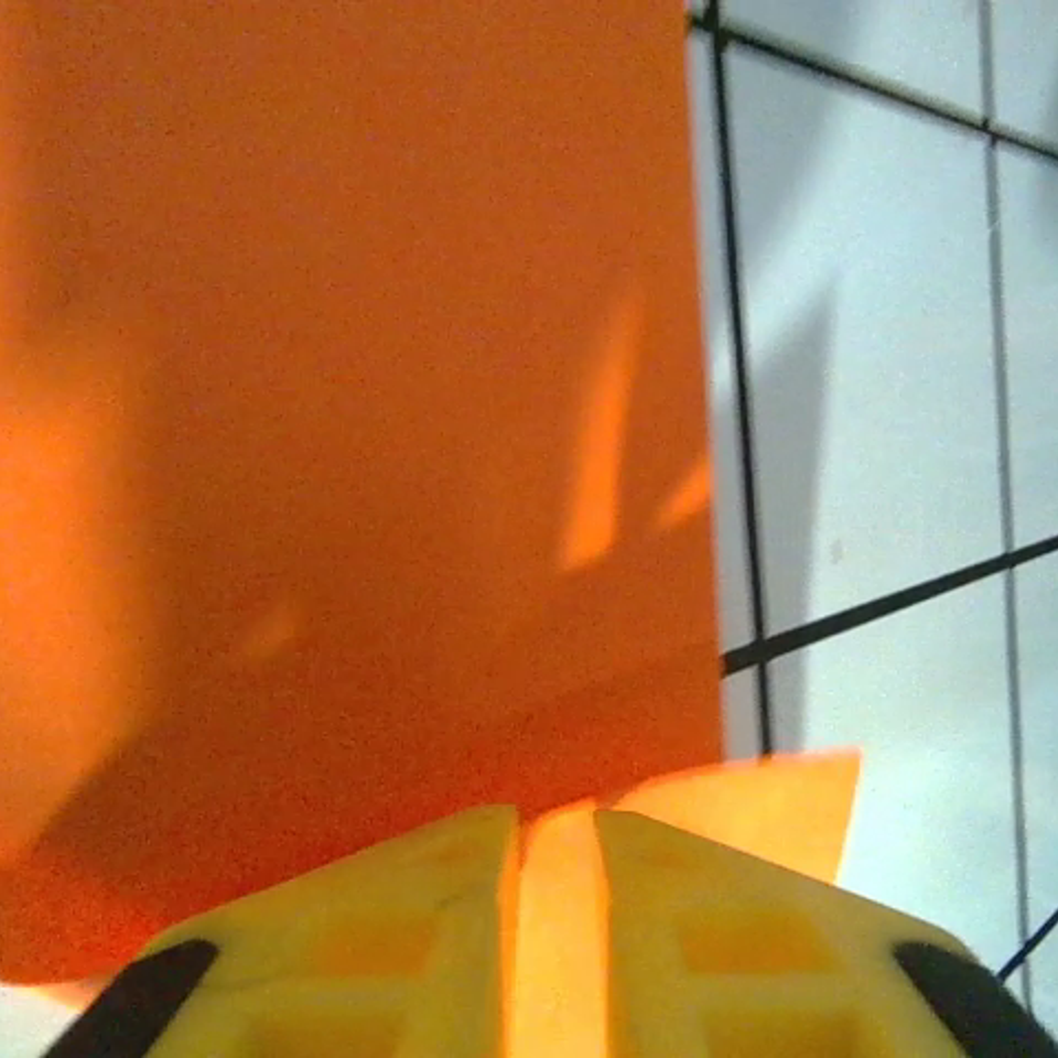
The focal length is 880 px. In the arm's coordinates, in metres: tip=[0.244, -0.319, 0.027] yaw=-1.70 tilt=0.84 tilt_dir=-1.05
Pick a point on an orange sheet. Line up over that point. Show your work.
Orange sheet: pixel (274, 318)
Going straight down, the gripper lands at: (460, 815)
Offset right in the picture: about -0.024 m
Offset up in the picture: about 0.056 m
Picture right, in the arm's axes = (cos(yaw), sin(yaw)) = (cos(-1.70), sin(-1.70)) = (-0.129, -0.992)
Picture up, in the arm's axes = (-sin(yaw), cos(yaw)) = (0.992, -0.129)
Move = offset right * picture right + offset up * picture up = -0.024 * (-0.129, -0.992) + 0.056 * (0.992, -0.129) = (0.059, 0.017) m
New position = tip + move = (0.244, -0.319) + (0.059, 0.017) = (0.303, -0.302) m
Distance to move = sqrt(0.059^2 + 0.017^2) = 0.061 m
Lined up before moving (within 0.02 m)? 0.061 >= 0.02, so no
